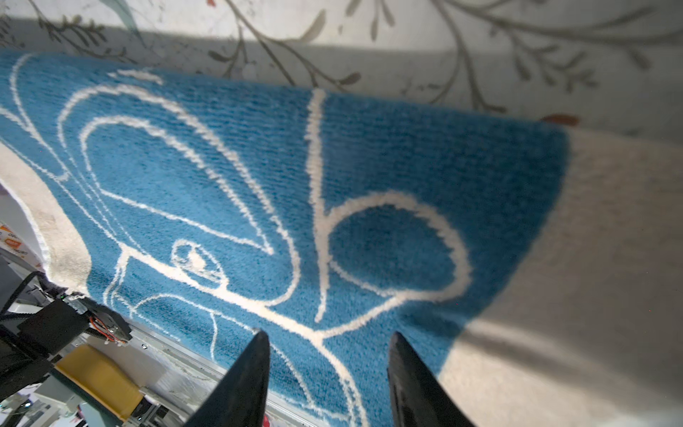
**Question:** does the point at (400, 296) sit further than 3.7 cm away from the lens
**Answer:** Yes.

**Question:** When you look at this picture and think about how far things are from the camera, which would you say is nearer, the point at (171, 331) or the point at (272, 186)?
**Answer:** The point at (272, 186).

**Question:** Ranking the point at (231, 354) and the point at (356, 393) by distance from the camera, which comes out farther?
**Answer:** The point at (231, 354).

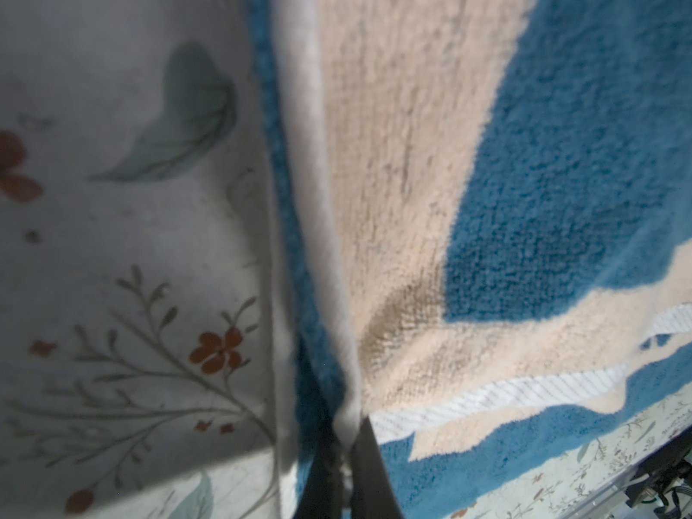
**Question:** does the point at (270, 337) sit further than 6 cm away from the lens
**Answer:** Yes.

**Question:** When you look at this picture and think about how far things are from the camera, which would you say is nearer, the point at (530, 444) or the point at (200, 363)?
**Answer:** The point at (200, 363).

